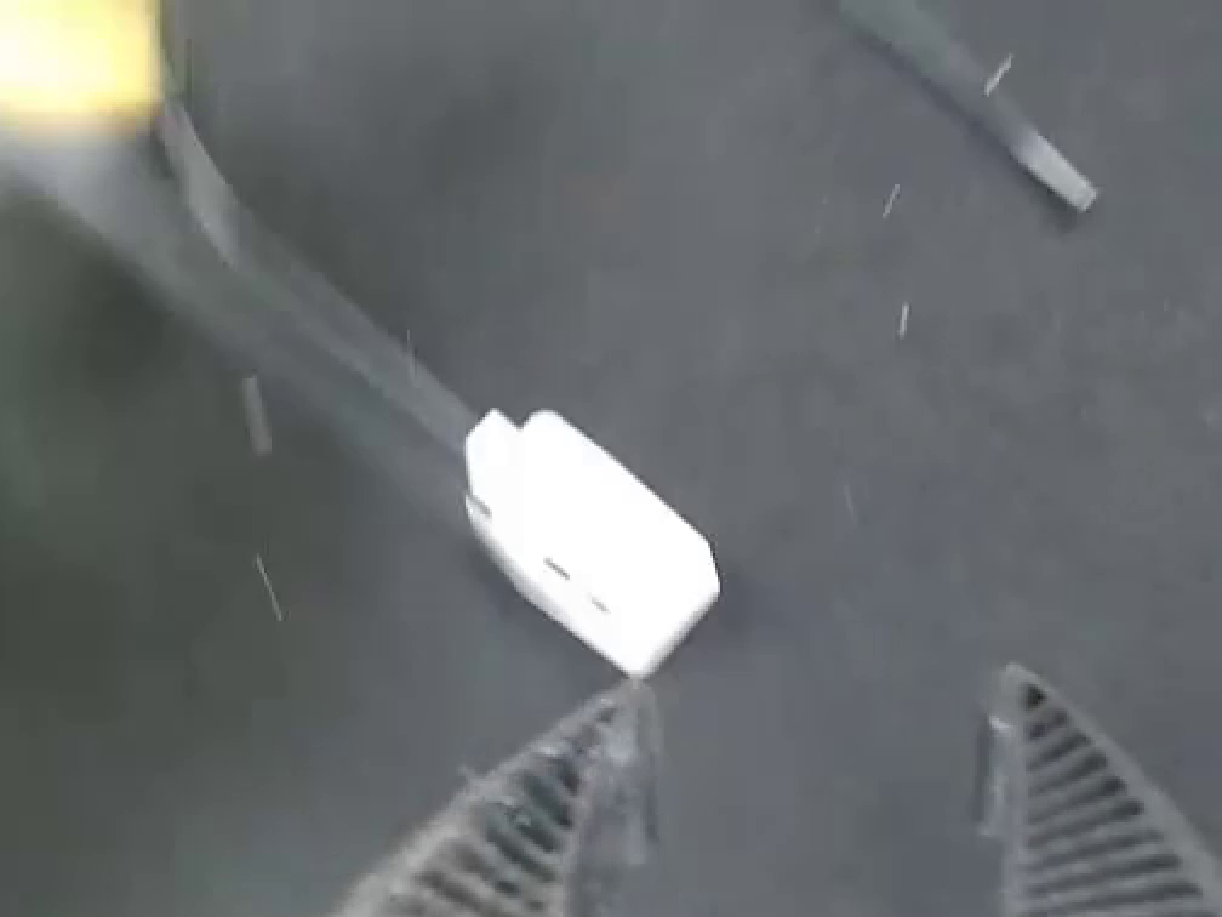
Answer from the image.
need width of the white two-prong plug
Probably around 3.5 cm.
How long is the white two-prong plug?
I make the white two-prong plug about 6.3 cm.
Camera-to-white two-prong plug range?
I'd estimate 22.9 cm.
